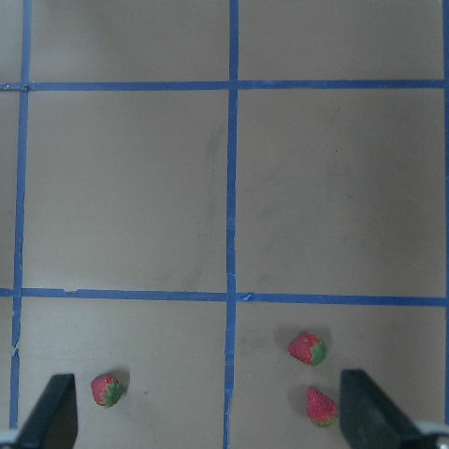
The forward offset of the strawberry at x=307, y=348 from the gripper's fingertips along the gripper's axis is 284mm.
The sideways correction needed to align the end effector with the strawberry at x=307, y=348 is 125mm to the right.
